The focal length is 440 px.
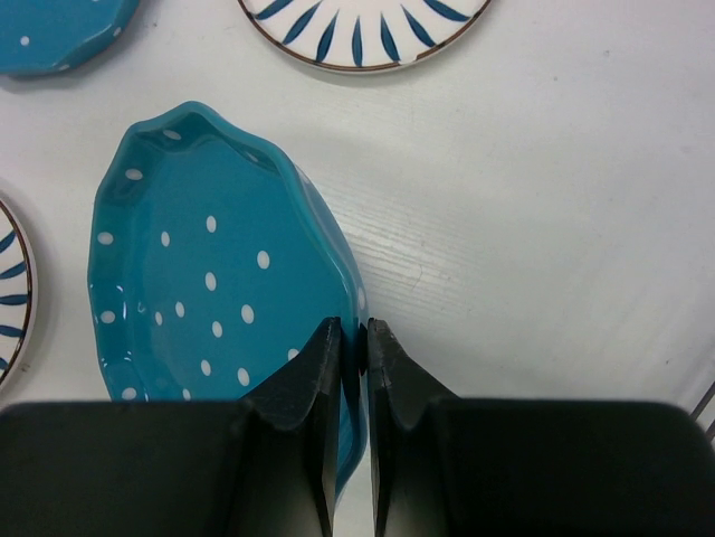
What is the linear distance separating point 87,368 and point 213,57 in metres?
0.245

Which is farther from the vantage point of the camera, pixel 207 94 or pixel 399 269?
pixel 207 94

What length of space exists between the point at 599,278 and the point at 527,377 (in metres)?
0.081

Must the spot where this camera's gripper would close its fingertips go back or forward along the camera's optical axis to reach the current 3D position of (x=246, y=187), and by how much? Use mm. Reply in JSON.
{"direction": "forward", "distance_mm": 25}

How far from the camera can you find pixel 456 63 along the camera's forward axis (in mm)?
310

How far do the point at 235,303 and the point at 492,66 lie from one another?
0.246 meters

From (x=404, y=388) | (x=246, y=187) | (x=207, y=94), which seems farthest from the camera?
(x=207, y=94)

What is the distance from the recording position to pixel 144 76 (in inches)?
13.00

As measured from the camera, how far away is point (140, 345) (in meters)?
0.246

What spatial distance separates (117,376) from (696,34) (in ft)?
1.415

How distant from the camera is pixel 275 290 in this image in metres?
0.171

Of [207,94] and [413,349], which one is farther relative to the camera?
[207,94]

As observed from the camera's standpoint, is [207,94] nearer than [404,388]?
No

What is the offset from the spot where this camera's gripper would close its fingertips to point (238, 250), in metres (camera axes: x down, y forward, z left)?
(-0.028, 0.034, 0.048)

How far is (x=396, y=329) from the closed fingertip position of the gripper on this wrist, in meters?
0.152

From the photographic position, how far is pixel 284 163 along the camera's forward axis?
0.475 feet

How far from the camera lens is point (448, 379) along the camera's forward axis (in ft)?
0.954

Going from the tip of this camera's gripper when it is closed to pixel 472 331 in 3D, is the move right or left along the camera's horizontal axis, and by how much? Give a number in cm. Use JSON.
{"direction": "right", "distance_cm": 7.9}

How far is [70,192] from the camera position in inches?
12.87

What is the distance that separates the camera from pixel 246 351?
0.189m

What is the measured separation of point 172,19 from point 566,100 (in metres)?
0.297

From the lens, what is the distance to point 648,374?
0.280m

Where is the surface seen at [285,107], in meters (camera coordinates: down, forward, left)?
(-0.115, 0.318, 0.049)

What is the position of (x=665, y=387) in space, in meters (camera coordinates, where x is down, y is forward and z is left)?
(0.077, 0.278, -0.199)

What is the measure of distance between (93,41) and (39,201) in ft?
0.412

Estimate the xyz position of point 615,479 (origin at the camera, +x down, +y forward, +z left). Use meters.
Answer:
(0.015, 0.030, -0.018)

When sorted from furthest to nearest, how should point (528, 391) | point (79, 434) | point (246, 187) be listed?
point (528, 391) > point (246, 187) > point (79, 434)
